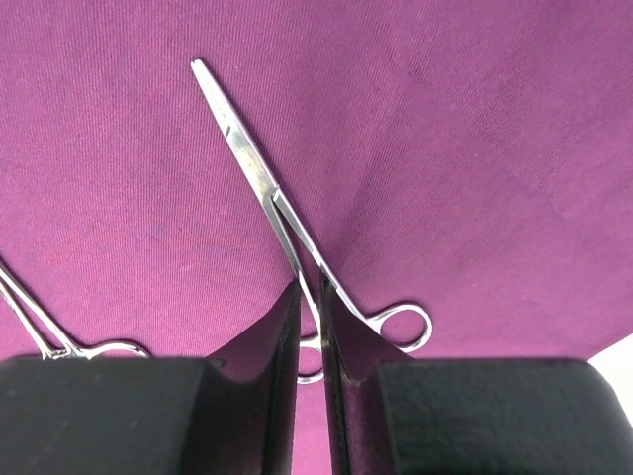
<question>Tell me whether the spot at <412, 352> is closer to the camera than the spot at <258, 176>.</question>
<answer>no</answer>
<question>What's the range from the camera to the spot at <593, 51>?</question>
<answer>roughly 106 mm</answer>
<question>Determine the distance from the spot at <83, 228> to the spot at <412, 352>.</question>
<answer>roughly 142 mm</answer>
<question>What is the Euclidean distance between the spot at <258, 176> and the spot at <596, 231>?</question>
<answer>roughly 128 mm</answer>
